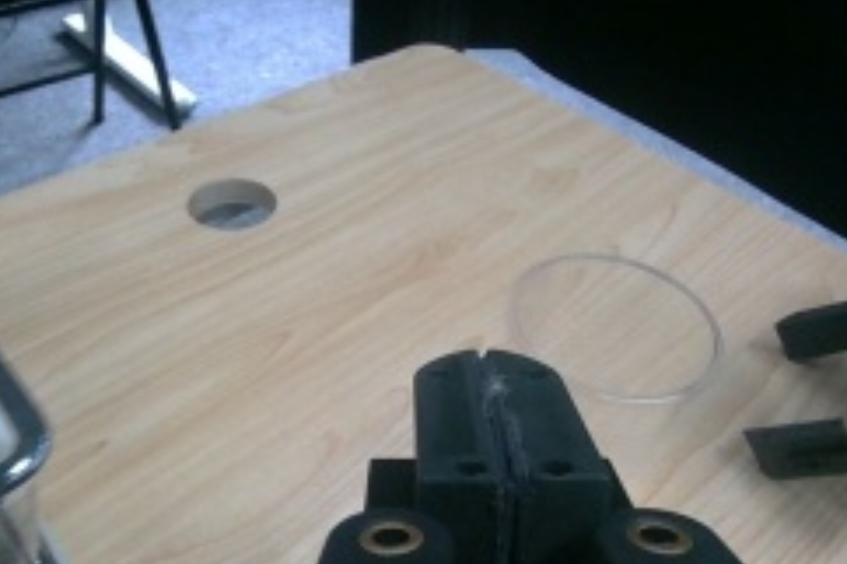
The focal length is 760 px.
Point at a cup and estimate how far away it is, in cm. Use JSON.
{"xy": [614, 324], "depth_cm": 28.3}
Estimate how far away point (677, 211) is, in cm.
46.3
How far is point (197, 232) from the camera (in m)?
0.414
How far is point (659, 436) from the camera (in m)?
0.342
